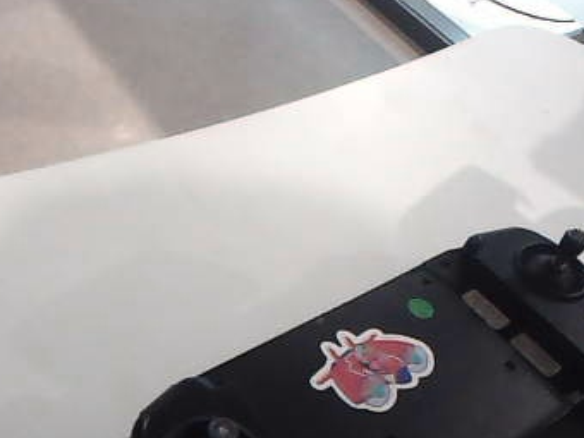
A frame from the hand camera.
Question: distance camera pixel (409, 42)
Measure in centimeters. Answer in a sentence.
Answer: From the viewpoint of this photo, pixel (409, 42) is 187.6 cm away.

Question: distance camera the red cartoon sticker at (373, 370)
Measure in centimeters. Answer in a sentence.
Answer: From the viewpoint of this photo, the red cartoon sticker at (373, 370) is 28.5 cm away.

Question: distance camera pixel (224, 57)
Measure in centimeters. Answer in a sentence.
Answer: From the viewpoint of this photo, pixel (224, 57) is 166.6 cm away.

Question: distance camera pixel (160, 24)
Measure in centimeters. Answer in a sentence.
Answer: From the viewpoint of this photo, pixel (160, 24) is 169.2 cm away.

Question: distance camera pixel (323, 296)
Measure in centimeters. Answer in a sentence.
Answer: From the viewpoint of this photo, pixel (323, 296) is 34.2 cm away.

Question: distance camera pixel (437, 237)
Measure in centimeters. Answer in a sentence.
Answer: From the viewpoint of this photo, pixel (437, 237) is 38.8 cm away.

